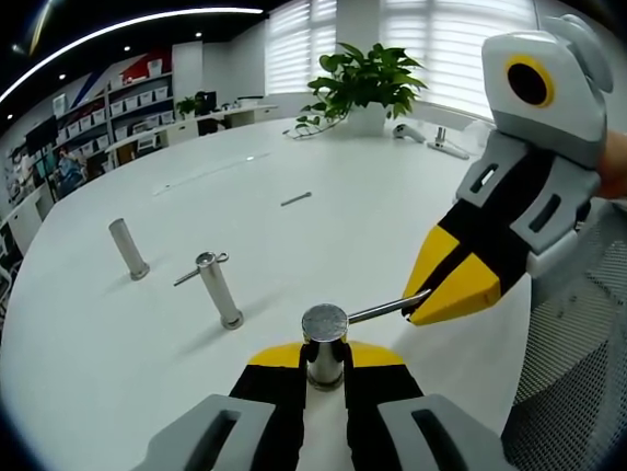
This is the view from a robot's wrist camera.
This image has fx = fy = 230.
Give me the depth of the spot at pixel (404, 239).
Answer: The picture puts the spot at pixel (404, 239) at a depth of 249 millimetres.
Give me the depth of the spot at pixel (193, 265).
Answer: The picture puts the spot at pixel (193, 265) at a depth of 214 millimetres.
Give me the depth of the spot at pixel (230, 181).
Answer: The picture puts the spot at pixel (230, 181) at a depth of 401 millimetres.
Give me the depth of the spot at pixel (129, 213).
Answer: The picture puts the spot at pixel (129, 213) at a depth of 321 millimetres.
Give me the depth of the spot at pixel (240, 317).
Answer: The picture puts the spot at pixel (240, 317) at a depth of 164 millimetres.
